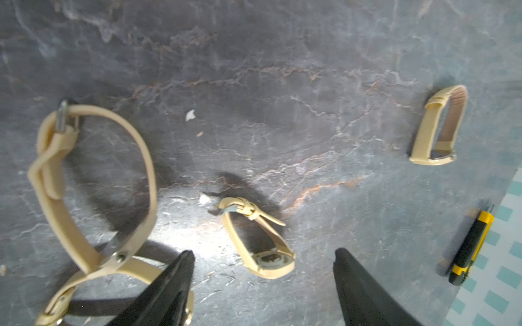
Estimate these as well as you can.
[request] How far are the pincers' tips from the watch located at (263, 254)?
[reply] 68 mm
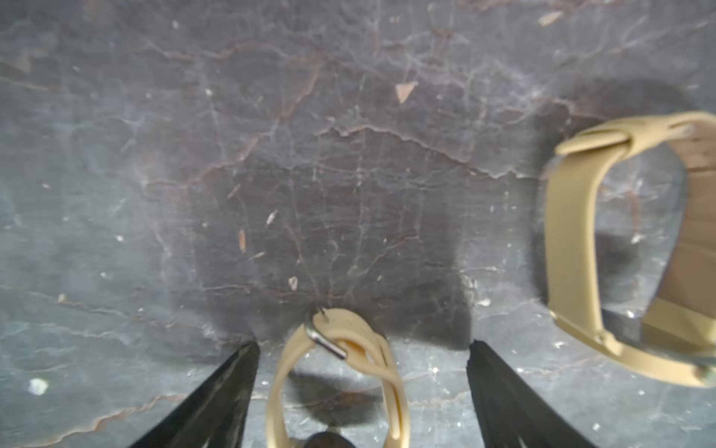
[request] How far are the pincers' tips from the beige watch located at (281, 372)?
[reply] 30 mm
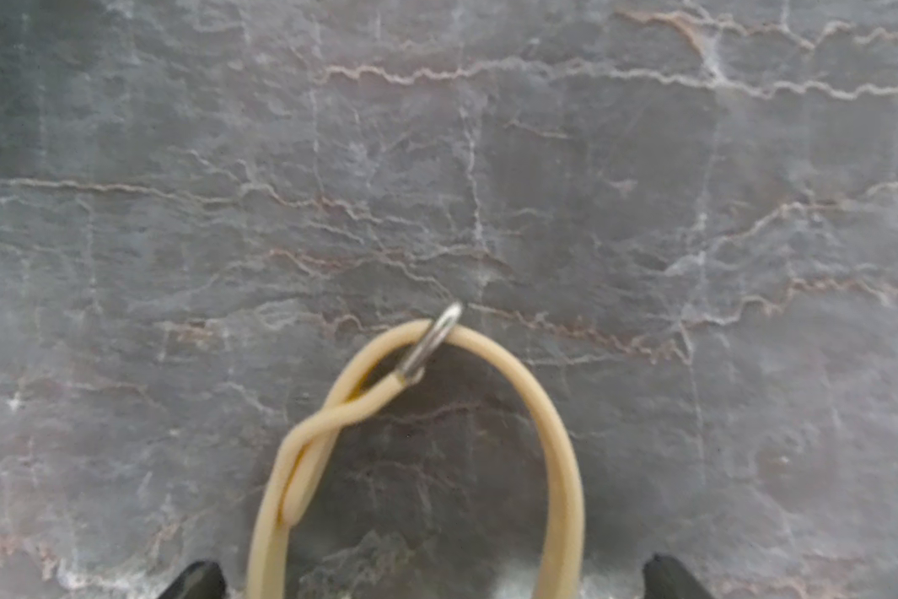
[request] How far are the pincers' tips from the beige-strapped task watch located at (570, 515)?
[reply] 28 mm
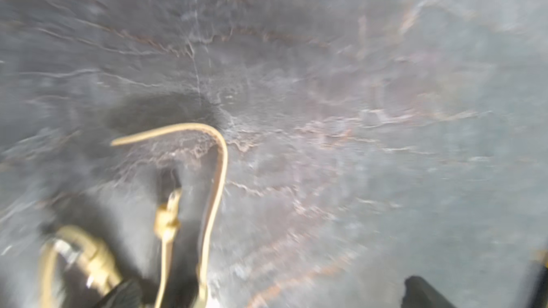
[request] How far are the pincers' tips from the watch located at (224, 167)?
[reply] 66 mm
